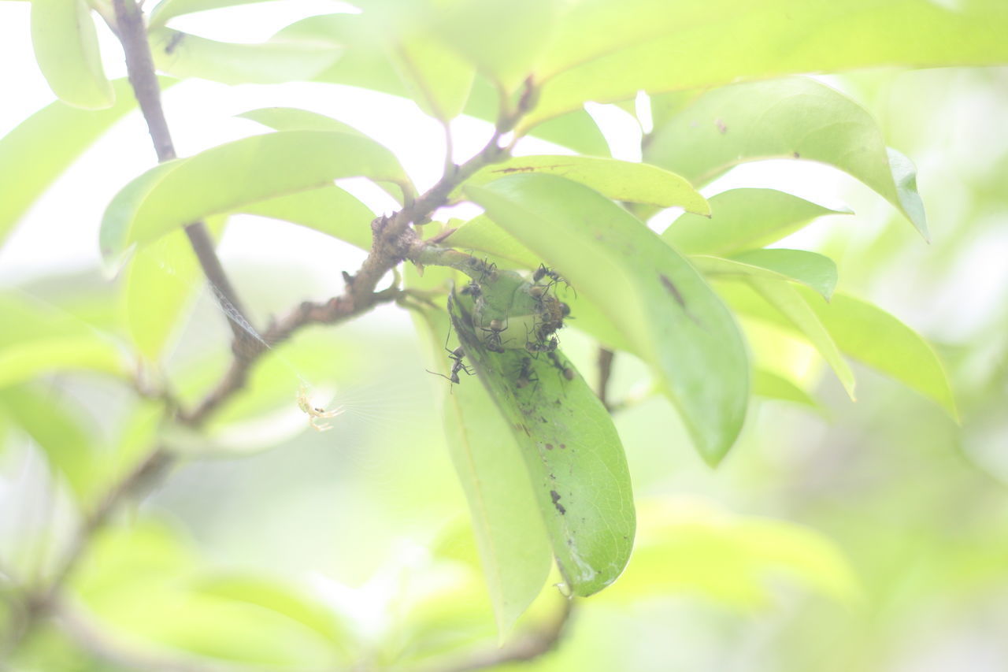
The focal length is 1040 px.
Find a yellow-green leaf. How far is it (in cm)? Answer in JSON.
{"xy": [636, 294], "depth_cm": 16.1}
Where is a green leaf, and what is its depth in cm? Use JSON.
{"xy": [491, 481], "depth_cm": 21.4}
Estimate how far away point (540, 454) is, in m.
0.200
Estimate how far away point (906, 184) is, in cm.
19.4
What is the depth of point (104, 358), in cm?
30.7
